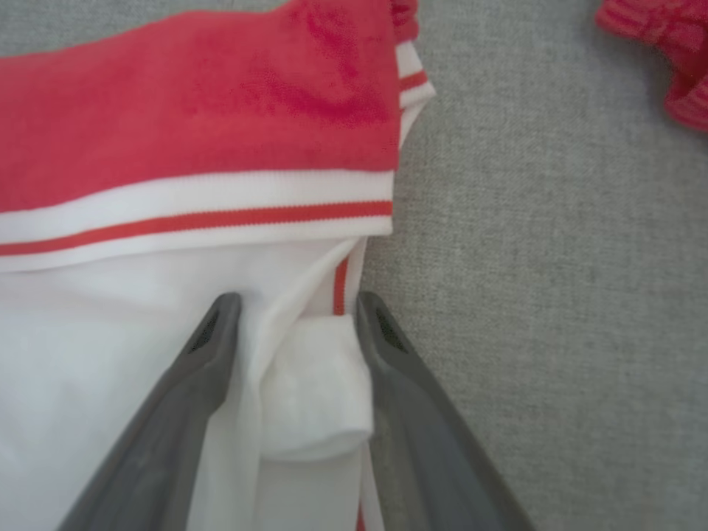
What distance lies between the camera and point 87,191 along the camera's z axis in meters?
0.085

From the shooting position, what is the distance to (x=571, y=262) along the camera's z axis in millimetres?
102

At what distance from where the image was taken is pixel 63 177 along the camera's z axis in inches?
3.35

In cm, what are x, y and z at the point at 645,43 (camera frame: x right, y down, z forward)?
(8.5, -6.5, 11.2)

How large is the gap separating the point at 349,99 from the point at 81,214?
74 mm

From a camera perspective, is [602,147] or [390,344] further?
[602,147]

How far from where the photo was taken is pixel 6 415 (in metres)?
0.087

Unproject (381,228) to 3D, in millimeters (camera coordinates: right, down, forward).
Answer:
(6, -9, 88)

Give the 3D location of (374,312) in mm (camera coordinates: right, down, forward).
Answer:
(5, 12, 91)

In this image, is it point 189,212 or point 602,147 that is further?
point 602,147

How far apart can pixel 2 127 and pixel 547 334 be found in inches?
6.18

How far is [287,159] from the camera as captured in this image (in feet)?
0.280

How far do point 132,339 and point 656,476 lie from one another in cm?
14.3

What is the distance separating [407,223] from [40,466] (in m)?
0.119

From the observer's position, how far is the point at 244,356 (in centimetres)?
8.7

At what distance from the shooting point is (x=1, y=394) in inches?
3.45

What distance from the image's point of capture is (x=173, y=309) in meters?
0.094

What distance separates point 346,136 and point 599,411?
95 millimetres

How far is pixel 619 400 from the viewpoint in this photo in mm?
101

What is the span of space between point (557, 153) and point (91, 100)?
127 millimetres
